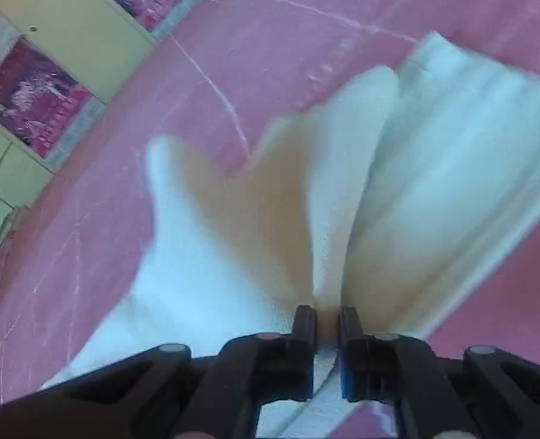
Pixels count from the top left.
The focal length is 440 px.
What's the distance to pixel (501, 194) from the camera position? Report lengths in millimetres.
About 150 millimetres.
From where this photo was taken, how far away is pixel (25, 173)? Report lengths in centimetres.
About 190.1 centimetres from the camera.
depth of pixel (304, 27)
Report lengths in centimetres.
42.5 centimetres.
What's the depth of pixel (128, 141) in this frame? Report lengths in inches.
Around 28.6 inches.
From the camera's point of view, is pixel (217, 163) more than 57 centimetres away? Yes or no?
no
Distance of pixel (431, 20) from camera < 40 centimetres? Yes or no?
yes
